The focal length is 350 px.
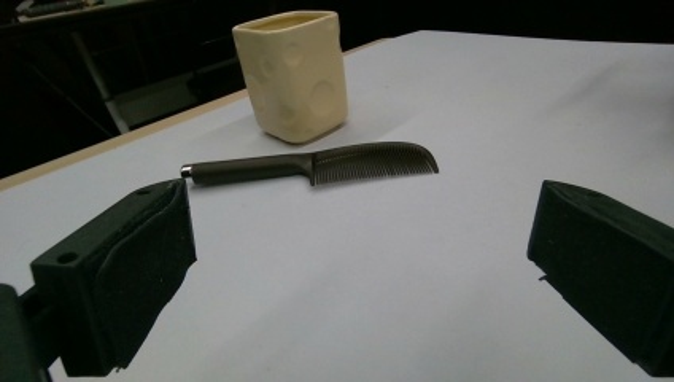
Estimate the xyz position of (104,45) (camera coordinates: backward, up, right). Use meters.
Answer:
(-1.529, 0.652, -1.042)

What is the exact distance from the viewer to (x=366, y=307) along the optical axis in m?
0.186

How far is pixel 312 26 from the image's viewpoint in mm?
296

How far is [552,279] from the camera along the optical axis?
0.085 metres

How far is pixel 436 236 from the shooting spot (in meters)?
0.224

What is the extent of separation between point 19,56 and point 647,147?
1.911m

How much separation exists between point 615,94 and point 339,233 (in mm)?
347

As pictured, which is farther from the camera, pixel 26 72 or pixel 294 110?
pixel 26 72

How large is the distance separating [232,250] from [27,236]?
179 mm

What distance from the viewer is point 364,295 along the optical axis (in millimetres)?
193

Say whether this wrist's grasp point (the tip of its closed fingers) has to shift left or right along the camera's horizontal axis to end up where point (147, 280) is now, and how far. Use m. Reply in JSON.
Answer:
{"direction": "left", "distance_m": 0.050}

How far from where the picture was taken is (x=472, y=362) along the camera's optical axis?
0.514 feet

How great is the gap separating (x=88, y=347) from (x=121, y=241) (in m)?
0.019

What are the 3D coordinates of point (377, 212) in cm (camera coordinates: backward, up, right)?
(-25.0, -1.5, 2.9)

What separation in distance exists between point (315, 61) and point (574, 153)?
9.22 inches

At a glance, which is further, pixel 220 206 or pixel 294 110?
pixel 294 110

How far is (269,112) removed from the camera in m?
0.341

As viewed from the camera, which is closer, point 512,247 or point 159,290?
point 159,290

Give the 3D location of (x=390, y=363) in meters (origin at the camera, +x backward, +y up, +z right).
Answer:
(-0.160, -0.080, 0.025)

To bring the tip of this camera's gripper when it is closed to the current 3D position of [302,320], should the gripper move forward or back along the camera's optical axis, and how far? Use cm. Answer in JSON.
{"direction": "forward", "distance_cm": 7.2}

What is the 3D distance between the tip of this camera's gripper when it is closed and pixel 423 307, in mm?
99

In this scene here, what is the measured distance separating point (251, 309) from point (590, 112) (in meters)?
0.361

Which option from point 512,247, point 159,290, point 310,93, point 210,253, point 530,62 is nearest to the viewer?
point 159,290

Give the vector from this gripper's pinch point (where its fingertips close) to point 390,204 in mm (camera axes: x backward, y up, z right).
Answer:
(-144, -8, 29)

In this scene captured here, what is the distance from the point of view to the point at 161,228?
3.08 inches

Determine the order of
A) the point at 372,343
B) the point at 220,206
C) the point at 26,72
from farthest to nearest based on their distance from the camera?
the point at 26,72 > the point at 220,206 > the point at 372,343

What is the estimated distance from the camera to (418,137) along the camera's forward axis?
13.16 inches
